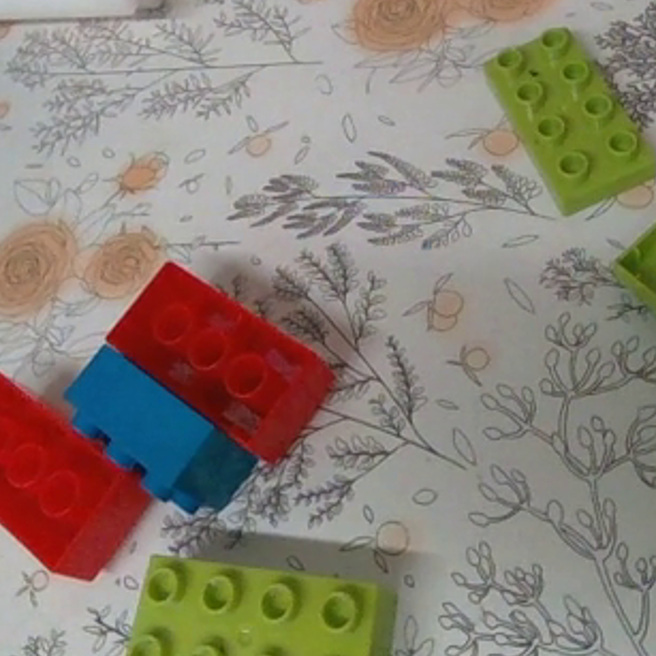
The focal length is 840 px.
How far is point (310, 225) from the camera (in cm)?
28.4
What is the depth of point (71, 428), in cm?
24.1
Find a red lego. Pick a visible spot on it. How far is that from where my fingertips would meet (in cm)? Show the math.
Where the fingertips would meet: at (380, 533), depth ≈ 9.3 cm
Red lego: at (18, 460), depth ≈ 24.1 cm
Forward = object depth - fingertip depth = 24.1 - 9.3 = 14.8 cm
Right of the fingertips ≈ -10.3 cm
Down from the fingertips ≈ 3.6 cm
Distance = √(forward² + right² + down²) = √(14.8² + (-10.3)² + 3.6²) = 18.4 cm
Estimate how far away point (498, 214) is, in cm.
26.5
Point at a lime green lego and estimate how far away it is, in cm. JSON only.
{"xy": [280, 644], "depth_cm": 19.9}
